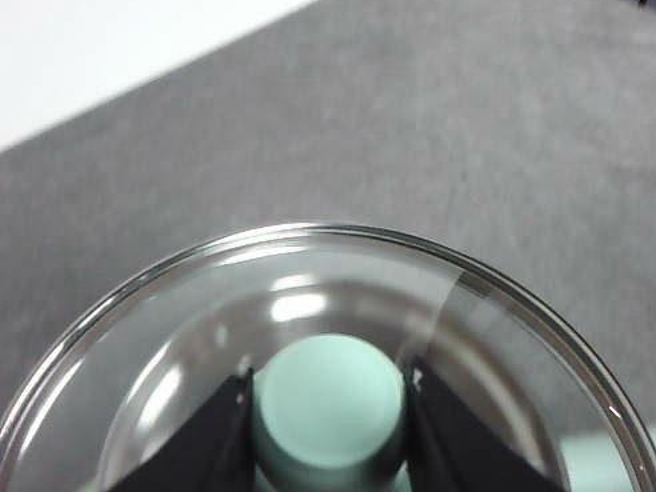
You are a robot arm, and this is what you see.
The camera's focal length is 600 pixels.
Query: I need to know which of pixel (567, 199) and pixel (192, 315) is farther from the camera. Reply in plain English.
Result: Farther: pixel (567, 199)
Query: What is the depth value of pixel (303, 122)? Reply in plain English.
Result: Its depth is about 53.8cm.
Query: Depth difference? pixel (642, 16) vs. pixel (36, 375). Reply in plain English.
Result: Close to 51.1cm.
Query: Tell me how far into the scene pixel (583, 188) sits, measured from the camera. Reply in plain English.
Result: Roughly 49.6cm from the viewpoint.
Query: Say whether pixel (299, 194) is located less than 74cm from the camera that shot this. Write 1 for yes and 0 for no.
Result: 1
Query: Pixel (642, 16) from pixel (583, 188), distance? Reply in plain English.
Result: ~30.9cm
